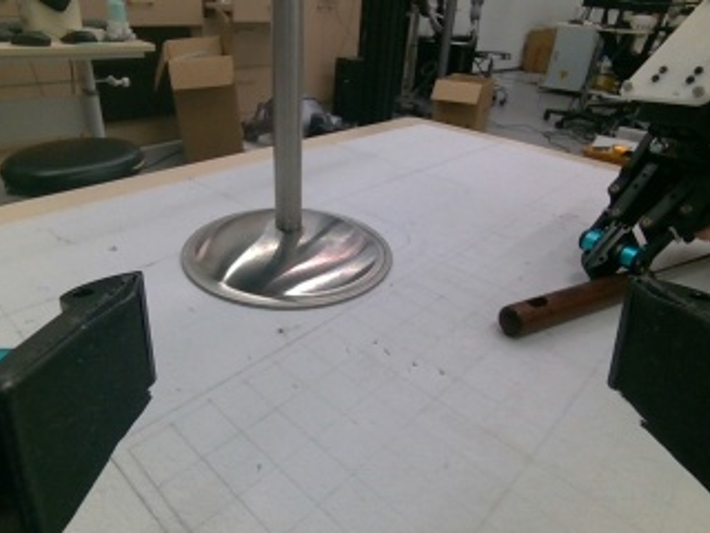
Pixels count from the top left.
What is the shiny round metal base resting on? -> It is resting on the pale, grid-marked work surface.
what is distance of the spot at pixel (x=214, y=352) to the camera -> 0.25 metres
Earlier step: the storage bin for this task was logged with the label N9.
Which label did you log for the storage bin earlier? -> The storage bin was logged with the label N9.
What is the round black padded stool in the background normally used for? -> Sitting on.
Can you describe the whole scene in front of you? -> A pale work surface marked with a faint grid holds a vertical metal pole on a shiny round base, and a dark brown rod with a hole near its end. Two black gripper fingers frame the view, and a black mechanical gripper with teal parts is at the right near the rod. Behind the table is a cluttered room with cardboard boxes, a round black stool and other equipment.
